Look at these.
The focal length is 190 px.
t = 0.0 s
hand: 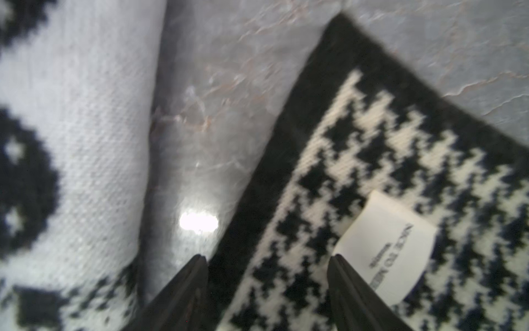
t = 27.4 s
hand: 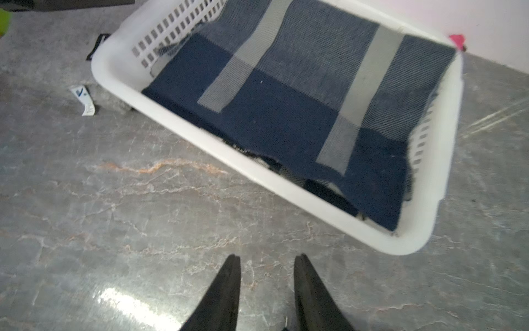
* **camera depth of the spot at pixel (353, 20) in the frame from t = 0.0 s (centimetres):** 12.4
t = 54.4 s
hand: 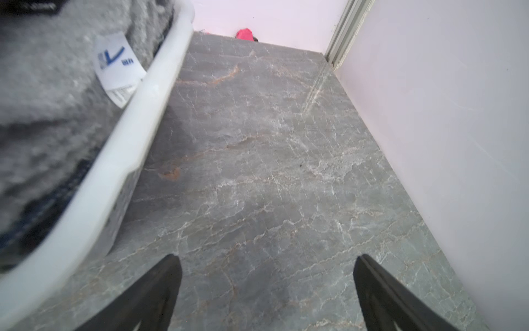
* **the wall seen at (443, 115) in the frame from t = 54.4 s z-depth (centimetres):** 27.9
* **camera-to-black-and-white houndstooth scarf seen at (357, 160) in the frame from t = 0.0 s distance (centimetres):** 13.1
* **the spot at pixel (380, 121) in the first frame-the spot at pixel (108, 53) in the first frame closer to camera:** spot at pixel (108, 53) in the first frame
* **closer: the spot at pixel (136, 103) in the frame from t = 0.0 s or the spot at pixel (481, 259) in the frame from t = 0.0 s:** spot at pixel (136, 103) in the frame from t = 0.0 s
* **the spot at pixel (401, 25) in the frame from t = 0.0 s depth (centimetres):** 12.5
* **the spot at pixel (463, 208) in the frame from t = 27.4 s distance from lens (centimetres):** 27.1
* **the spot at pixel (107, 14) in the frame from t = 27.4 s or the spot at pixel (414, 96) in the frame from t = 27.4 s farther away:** spot at pixel (107, 14) in the frame from t = 27.4 s
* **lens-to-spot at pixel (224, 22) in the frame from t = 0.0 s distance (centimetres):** 12.0
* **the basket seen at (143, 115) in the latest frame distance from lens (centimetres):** 10.4
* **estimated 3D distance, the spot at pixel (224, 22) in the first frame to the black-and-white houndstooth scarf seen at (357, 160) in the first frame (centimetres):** 12.5
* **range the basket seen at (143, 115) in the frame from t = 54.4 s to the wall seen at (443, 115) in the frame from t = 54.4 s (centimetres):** 38.4
